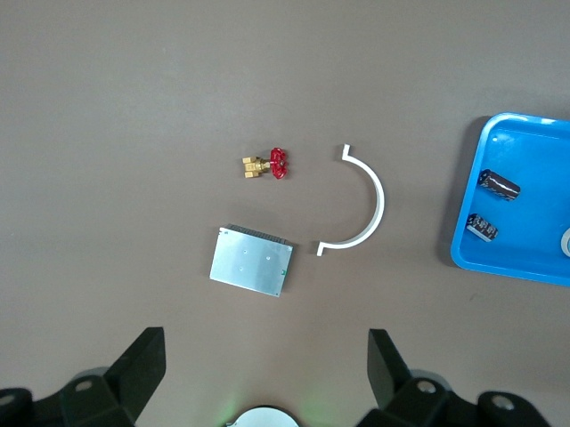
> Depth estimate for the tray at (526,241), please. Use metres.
It's 0.603 m away.
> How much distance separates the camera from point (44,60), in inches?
About 23.3 in from the camera.
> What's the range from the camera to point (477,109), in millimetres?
566 mm, roughly.
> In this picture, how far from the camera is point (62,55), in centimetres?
Around 58.9 cm.
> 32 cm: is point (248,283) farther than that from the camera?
Yes.
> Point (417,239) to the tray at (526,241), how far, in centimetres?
That's roughly 19.0 cm.
